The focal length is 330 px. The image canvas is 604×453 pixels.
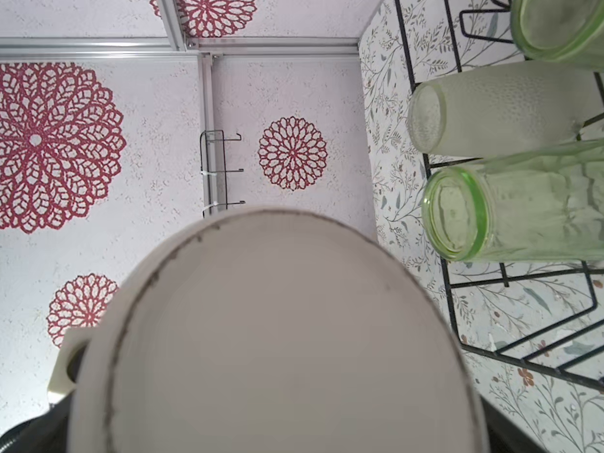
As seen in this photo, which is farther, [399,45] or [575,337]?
[399,45]

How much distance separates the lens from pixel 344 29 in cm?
75.1

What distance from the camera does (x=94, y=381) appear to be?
62 mm

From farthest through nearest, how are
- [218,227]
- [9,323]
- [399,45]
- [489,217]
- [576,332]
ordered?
[9,323] → [399,45] → [576,332] → [489,217] → [218,227]

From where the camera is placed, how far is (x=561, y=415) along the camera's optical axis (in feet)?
1.169

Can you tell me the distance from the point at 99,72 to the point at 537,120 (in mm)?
829

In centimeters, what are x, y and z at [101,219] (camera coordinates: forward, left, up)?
(69.2, 44.7, 1.5)

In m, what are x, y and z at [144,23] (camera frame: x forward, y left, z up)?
(0.655, 0.341, 0.412)

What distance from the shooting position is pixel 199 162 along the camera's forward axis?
2.412ft

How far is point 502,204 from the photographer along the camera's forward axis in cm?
20.4

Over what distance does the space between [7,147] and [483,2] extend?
0.912 metres

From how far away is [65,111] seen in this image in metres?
0.686

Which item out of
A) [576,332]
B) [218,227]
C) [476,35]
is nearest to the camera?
[218,227]

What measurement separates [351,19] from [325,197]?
1.248 ft

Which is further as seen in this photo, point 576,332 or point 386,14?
point 386,14

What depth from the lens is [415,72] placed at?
543 millimetres

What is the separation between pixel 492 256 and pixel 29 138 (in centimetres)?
88.0

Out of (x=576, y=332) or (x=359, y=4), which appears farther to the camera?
(x=359, y=4)

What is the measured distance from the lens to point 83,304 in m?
0.678

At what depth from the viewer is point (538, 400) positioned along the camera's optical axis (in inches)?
14.94

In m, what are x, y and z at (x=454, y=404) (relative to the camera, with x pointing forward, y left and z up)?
(0.074, -0.031, -0.034)

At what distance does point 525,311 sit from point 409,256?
23.9cm

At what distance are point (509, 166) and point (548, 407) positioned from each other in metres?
0.285
